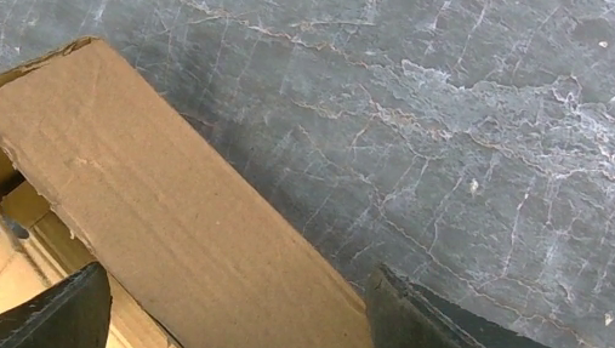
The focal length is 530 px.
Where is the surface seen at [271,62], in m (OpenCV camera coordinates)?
(-0.017, -0.049, 0.237)

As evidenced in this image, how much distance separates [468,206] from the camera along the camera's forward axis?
226 millimetres

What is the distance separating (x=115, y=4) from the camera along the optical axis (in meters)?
0.245

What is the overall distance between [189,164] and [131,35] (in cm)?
12.1

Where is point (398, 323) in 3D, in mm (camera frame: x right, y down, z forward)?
(20, 34, 119)

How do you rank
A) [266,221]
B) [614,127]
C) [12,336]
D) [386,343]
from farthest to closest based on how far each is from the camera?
[614,127] > [266,221] > [386,343] > [12,336]

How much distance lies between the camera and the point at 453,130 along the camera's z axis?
229 millimetres

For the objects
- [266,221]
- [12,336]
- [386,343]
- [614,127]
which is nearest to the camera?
[12,336]

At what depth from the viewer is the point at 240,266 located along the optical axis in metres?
0.142

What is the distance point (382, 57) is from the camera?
9.20 inches

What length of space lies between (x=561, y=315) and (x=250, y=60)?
6.62 inches

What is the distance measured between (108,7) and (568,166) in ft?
0.702

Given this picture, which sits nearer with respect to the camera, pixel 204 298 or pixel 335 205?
pixel 204 298

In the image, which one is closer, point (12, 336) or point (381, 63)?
point (12, 336)

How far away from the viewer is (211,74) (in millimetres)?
239

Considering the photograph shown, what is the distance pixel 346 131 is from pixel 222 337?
124 millimetres

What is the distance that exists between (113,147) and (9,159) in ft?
0.111

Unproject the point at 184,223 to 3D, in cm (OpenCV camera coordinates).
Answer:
(-3.4, 1.4, 14.2)

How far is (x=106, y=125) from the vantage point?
0.148 metres

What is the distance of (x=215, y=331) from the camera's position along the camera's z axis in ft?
0.430

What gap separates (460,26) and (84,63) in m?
0.154

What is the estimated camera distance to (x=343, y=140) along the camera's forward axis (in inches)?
9.14

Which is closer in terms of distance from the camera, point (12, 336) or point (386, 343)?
point (12, 336)
